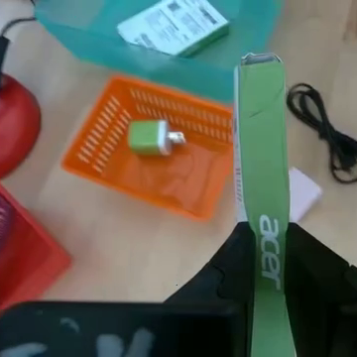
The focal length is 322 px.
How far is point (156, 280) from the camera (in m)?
0.310
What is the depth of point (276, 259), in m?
0.094
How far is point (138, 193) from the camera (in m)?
0.287
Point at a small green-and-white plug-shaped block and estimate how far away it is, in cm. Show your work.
Position in the image: (151, 138)
Edge pixels: (128, 137), (183, 137)
Size in the image = 183 − 128 = 55 px
Physical size ≈ 5.7 cm
Distance = focal length × physical size / size in the image = 322 × 5.7 / 55 = 33.4 cm
